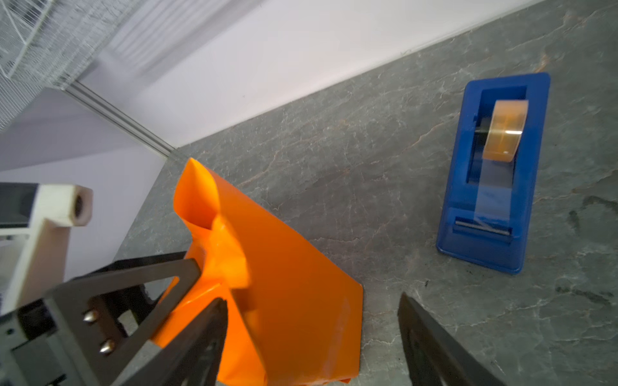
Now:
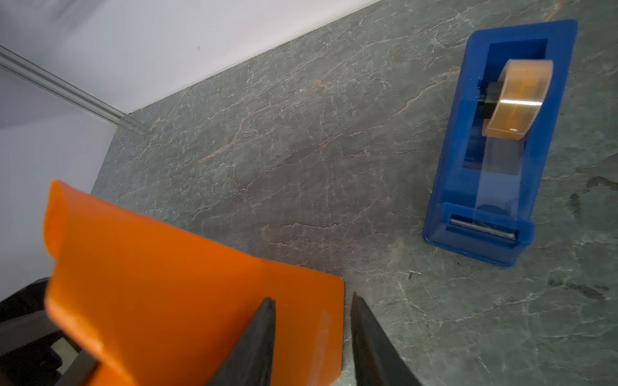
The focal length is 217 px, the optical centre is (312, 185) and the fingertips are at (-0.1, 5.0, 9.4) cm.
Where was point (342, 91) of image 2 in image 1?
[364, 129]
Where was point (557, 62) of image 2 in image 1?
[533, 101]
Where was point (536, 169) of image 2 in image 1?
[526, 182]
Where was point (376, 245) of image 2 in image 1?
[394, 256]
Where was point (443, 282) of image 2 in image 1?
[457, 290]
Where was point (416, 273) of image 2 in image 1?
[431, 281]
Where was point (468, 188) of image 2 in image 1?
[471, 200]
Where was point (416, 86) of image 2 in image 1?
[427, 124]
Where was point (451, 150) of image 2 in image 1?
[455, 169]
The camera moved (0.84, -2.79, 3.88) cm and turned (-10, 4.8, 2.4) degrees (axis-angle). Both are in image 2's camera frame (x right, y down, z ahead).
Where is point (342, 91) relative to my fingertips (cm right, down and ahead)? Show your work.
Same point in image 1: (364, 129)
Lens distortion: small
Without the rotation = (364, 129) rotated by (10, -4.8, -2.4) degrees = (344, 86)
Parallax in y = 86 - 91 = -5 px, too small to triangulate
Depth ~ 28.9 cm
Right of the camera ~ 4.0 cm
Down from the camera ~ -11.7 cm
From the fingertips = (right, down, depth) - fingertips = (4.0, -11.7, 28.9) - (-0.1, 5.0, 9.4) = (4.1, -16.7, 19.5) cm
Would the fingertips close on that exact spot? no
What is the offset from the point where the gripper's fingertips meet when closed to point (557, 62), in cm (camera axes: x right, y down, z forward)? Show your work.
Same point in image 1: (533, 101)
Lens distortion: small
Without the rotation = (533, 101) rotated by (10, -4.8, -2.4) degrees = (511, 54)
Parallax in x = 511 - 557 = -46 px
Pixels from centre = 511 - 312 = 199 px
Depth = (focal length * move right - pixels from centre * move ahead) / parallax = (217 * 0.84 - 199 * 3.88) / (-46) = (182.28 - 772.12) / (-46) = -589.84 / (-46) = 12.8 cm
Right of the camera ~ 14.5 cm
Down from the camera ~ -6.9 cm
From the fingertips = (right, down, depth) - fingertips = (14.5, -6.9, 12.8) - (-0.1, 5.0, 9.4) = (14.6, -11.9, 3.4) cm
Would the fingertips close on that exact spot? no
